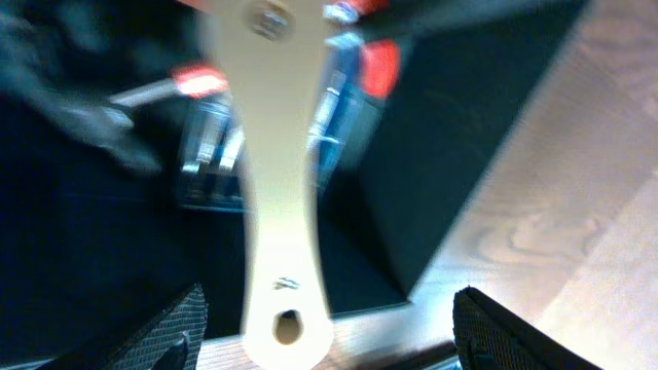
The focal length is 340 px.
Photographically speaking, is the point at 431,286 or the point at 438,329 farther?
the point at 438,329

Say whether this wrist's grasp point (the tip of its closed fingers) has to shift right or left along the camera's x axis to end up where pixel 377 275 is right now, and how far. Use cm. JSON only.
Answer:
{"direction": "right", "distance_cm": 2.4}

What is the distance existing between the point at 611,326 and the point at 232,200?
0.794m

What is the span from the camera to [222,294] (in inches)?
4.66

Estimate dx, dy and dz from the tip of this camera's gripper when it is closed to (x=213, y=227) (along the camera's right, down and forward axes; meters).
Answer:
(-0.051, -0.015, 0.053)

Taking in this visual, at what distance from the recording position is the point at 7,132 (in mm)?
112

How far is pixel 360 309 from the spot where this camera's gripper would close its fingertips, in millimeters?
50

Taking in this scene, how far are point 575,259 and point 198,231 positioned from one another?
71.7 centimetres

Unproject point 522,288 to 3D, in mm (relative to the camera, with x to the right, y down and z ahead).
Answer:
(312, 167, 539)

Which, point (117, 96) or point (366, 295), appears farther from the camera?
point (366, 295)

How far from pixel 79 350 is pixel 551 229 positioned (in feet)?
1.794

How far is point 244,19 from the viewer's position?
86 millimetres

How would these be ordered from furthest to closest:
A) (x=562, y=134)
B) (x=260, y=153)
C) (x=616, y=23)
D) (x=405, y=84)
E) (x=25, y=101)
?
(x=562, y=134), (x=616, y=23), (x=405, y=84), (x=25, y=101), (x=260, y=153)

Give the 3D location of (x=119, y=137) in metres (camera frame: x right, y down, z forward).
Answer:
(-0.073, -0.017, 0.115)

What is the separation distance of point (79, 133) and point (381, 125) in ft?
0.458

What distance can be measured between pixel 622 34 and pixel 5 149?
439 millimetres

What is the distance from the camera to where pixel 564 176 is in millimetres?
399

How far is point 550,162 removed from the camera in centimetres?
35.9

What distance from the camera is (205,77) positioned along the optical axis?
105 millimetres

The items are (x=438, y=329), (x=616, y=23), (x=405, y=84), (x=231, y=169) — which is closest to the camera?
(x=231, y=169)

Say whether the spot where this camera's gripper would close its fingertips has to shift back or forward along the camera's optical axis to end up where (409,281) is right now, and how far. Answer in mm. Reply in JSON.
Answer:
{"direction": "forward", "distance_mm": 64}

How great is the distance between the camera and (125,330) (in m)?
0.065

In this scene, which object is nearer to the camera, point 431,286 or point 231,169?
point 231,169

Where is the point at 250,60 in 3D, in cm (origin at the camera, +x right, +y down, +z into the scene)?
(-2.1, -3.3, 8.7)

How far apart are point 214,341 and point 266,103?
0.074 meters

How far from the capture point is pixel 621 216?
2.058 ft

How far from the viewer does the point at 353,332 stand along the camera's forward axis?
1.057 feet
